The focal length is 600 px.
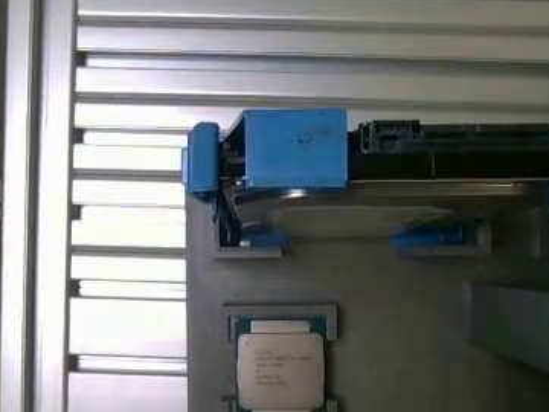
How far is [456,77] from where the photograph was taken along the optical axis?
1.058 feet

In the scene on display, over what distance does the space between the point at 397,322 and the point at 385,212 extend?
0.375ft

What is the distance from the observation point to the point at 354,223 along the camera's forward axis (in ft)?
0.783

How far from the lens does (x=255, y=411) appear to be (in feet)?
0.935

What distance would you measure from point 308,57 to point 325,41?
1.2cm

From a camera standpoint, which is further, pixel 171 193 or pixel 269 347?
pixel 171 193

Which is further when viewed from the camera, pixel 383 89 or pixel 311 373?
pixel 383 89

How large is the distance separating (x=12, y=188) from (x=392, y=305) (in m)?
0.206

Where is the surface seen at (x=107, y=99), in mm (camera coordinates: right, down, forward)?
(-88, -55, 318)

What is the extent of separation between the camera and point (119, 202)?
1.026 ft

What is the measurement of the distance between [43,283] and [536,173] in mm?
246

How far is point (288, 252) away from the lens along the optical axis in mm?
304

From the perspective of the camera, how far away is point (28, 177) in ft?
1.021

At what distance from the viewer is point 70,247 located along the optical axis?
312 millimetres

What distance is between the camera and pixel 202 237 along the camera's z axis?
303 millimetres

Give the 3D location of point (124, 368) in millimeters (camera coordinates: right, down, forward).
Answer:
(-79, 86, 307)

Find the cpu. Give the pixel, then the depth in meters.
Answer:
(281, 363), 0.286 meters
